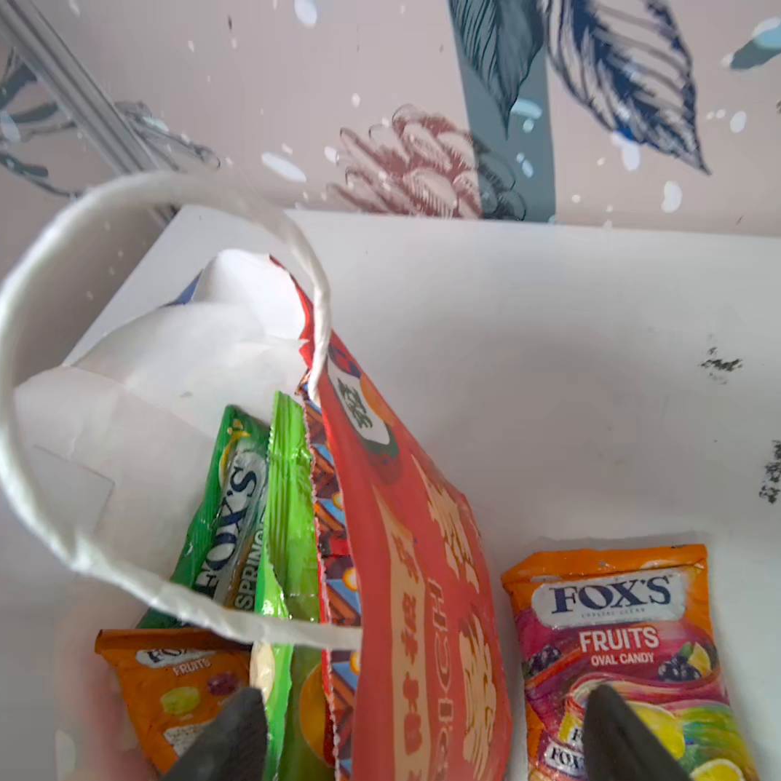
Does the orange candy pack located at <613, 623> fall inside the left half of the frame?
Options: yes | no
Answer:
no
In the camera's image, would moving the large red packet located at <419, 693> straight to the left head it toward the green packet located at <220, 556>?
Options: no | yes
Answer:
yes
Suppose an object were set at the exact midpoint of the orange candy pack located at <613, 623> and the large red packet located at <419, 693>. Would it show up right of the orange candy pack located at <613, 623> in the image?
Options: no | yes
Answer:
no
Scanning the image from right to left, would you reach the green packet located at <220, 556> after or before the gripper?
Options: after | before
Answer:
after
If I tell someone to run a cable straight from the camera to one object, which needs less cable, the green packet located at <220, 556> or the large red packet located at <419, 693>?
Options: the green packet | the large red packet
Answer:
the large red packet
